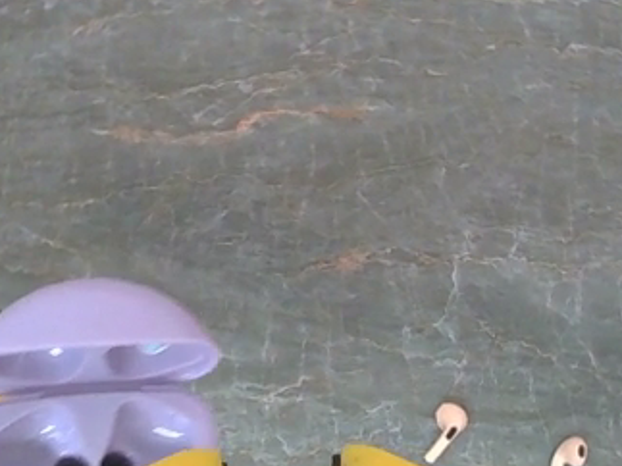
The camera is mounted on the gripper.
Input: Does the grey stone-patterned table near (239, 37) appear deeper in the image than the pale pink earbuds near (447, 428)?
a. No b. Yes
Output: b
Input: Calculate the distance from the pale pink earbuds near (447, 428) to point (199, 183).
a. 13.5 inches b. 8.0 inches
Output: b
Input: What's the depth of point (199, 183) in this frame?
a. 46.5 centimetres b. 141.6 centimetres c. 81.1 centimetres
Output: a
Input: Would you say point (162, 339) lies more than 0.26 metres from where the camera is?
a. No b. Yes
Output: a
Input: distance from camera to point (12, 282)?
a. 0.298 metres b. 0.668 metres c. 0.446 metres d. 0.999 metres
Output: c
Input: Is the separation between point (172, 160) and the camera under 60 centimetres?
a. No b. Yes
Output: b
